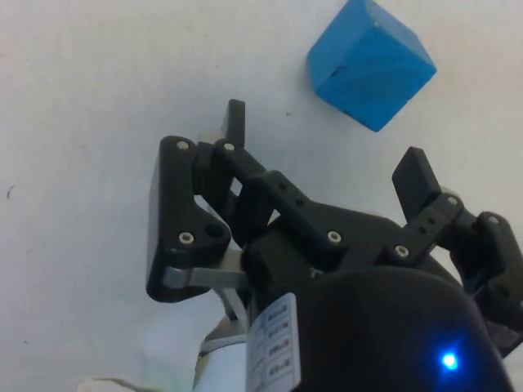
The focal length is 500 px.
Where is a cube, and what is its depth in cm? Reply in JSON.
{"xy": [369, 64], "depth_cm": 26.6}
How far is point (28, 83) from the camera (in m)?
0.328
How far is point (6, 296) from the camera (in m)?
0.475
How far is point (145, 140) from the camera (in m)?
0.358
